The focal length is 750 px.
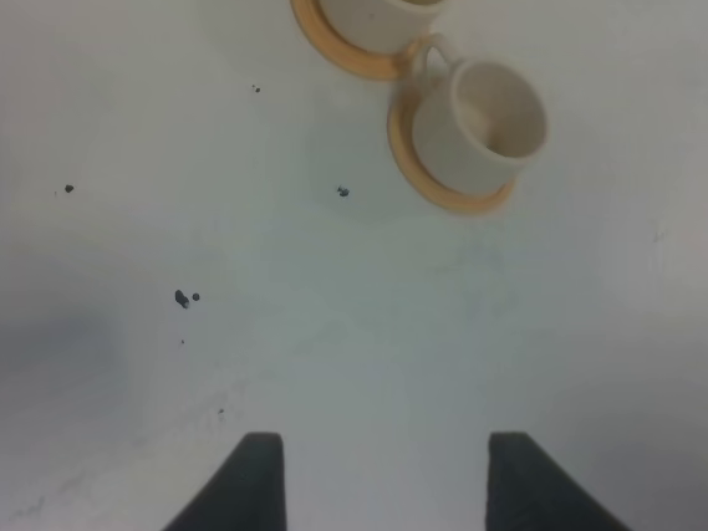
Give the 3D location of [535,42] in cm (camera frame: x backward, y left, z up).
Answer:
(-42.5, -10.2, 12.5)

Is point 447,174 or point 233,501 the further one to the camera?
point 447,174

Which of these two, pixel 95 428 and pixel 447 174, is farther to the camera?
pixel 447 174

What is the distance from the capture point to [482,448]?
33.6 cm

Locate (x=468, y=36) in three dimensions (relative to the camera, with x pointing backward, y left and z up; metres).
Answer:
(-0.402, -0.061, 0.122)

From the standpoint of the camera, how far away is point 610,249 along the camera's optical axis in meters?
0.41

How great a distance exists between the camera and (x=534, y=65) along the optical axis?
419 millimetres

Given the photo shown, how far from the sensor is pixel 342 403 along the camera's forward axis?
0.31 meters

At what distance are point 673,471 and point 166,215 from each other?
0.932 ft

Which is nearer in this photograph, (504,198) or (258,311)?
(258,311)

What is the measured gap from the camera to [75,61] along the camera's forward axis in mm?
298

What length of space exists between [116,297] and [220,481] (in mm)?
190

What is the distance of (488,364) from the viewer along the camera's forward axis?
0.35 metres

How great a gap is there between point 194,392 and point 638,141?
0.30 m

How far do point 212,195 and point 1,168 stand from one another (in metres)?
0.08

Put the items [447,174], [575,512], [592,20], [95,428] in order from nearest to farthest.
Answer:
[575,512]
[95,428]
[447,174]
[592,20]

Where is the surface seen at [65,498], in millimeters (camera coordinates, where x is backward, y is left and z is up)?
(-251, 94, -76)

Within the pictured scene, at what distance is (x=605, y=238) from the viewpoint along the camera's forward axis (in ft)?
1.35

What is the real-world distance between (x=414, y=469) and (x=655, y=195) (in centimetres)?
23.1

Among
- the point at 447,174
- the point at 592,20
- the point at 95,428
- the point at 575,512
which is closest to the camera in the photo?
the point at 575,512

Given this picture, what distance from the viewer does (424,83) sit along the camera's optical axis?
14.34 inches

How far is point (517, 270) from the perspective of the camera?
0.37 meters

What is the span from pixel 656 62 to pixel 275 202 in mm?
288
